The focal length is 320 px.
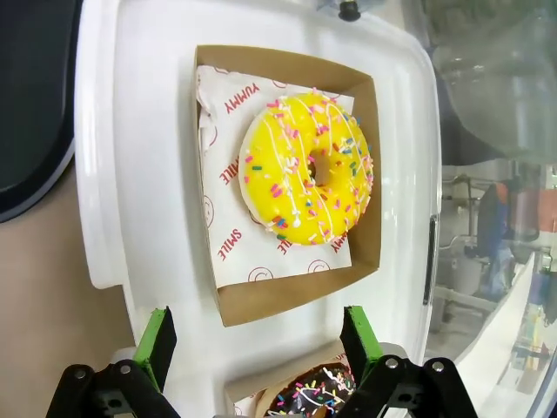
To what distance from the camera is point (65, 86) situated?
129 mm

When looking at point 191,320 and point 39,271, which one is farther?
point 191,320

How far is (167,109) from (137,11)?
0.062 meters

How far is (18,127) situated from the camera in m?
0.118

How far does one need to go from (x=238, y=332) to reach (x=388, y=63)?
269mm

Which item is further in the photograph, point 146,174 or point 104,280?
point 146,174

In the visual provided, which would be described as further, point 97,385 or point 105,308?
point 105,308

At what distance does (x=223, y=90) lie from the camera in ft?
0.559

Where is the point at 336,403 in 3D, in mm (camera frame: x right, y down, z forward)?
(44, 145, 210)

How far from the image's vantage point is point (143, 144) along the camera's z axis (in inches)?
6.13

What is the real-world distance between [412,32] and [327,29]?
14.9 cm

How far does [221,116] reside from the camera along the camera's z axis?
17.5 centimetres

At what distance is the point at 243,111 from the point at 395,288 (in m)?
0.233

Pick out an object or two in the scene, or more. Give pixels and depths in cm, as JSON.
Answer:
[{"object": "dark sprinkled donut", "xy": [312, 396], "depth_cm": 19.7}, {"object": "brown cardboard liner", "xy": [231, 287], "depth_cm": 18.6}]

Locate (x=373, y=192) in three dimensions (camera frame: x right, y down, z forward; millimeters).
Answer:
(69, -17, 222)

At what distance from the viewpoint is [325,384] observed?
0.203m

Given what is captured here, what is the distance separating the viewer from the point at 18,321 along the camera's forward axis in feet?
0.409

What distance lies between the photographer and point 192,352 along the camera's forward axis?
18.4 centimetres
